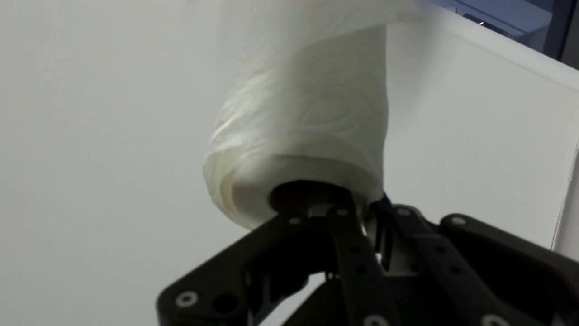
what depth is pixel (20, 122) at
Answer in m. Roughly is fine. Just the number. 0.42
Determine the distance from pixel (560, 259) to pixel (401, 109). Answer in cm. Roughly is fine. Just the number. 46
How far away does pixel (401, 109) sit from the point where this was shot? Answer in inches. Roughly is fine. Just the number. 21
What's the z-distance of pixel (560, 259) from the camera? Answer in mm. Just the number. 100
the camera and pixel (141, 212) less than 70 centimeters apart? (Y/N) Y
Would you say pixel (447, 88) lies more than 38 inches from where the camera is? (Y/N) N
